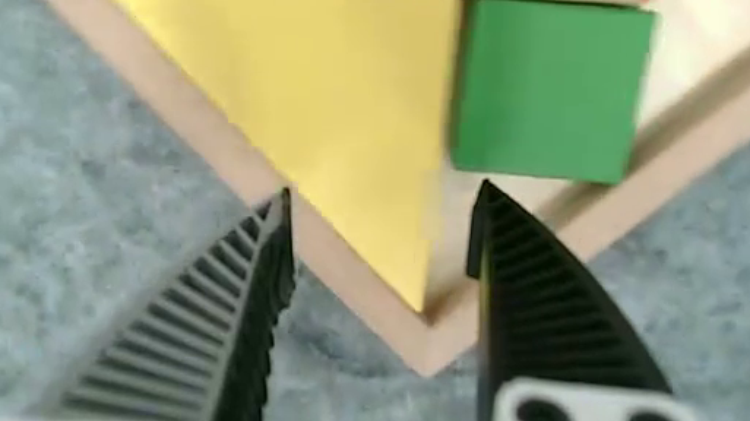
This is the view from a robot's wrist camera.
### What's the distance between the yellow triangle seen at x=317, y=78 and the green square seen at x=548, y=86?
47 mm

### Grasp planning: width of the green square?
37 mm

